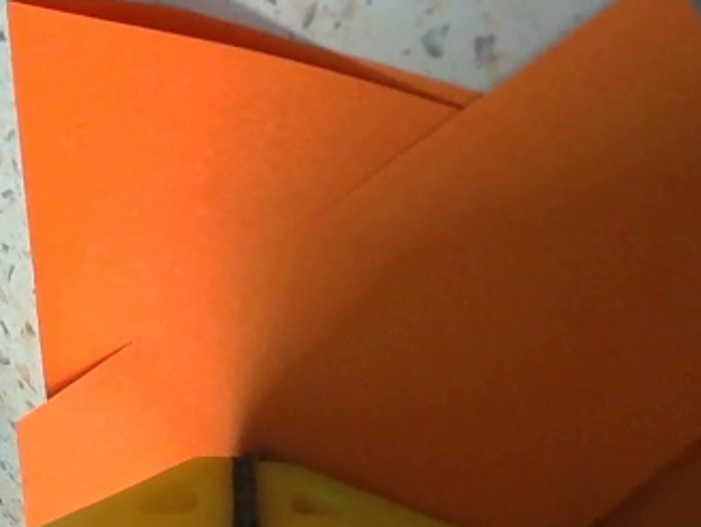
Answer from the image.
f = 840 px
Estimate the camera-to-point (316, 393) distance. 82 millimetres
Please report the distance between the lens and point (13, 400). 131 millimetres
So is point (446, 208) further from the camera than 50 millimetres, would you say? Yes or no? Yes
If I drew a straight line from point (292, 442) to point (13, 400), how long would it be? 65 millimetres
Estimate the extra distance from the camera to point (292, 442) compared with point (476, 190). 22 millimetres
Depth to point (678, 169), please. 56 millimetres
